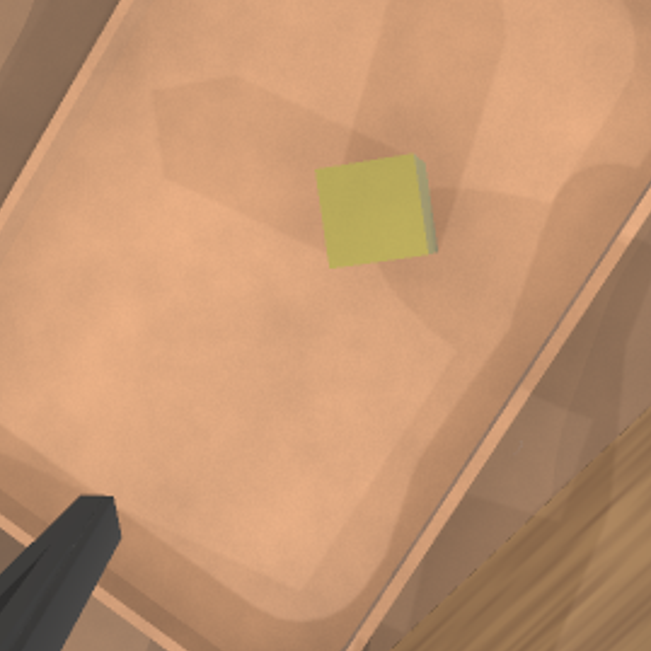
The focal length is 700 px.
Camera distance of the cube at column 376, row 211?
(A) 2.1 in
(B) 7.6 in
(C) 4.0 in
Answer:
B
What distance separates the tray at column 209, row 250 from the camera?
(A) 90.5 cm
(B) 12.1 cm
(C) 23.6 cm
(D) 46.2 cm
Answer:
C
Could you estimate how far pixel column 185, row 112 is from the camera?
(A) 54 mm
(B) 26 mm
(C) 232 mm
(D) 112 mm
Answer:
C
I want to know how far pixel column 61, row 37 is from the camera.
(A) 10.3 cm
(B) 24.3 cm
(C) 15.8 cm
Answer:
B
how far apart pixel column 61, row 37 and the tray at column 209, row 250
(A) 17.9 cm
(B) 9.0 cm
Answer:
B
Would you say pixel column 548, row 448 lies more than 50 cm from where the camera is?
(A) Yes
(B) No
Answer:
B
